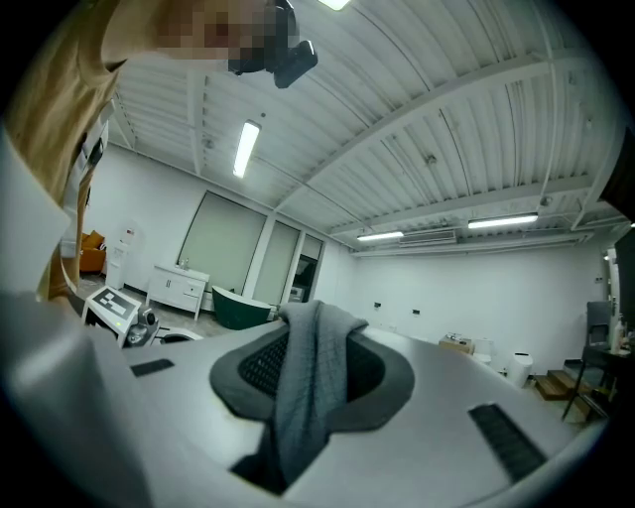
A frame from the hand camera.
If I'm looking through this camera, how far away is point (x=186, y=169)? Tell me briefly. Point (x=186, y=169) sits 2.28 m from the camera.
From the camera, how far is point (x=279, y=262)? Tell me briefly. Point (x=279, y=262) lies at roughly 3.82 m from the camera.
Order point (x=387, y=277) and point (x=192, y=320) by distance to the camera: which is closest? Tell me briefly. Out of point (x=387, y=277) and point (x=192, y=320), closest to the camera is point (x=192, y=320).
